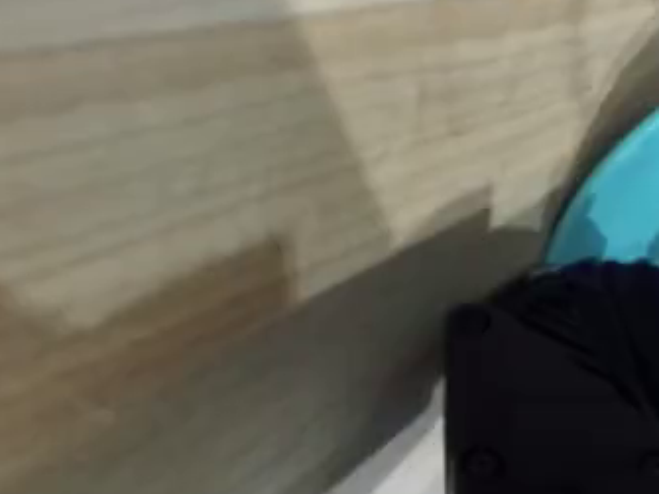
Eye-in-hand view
- pixel (103, 491) vs pixel (536, 128) closest: pixel (103, 491)
- measured depth of pixel (294, 390): 0.129 m
- line length pixel (103, 491) to pixel (536, 128): 0.109 m
- pixel (201, 270) depth (from camera): 0.100 m
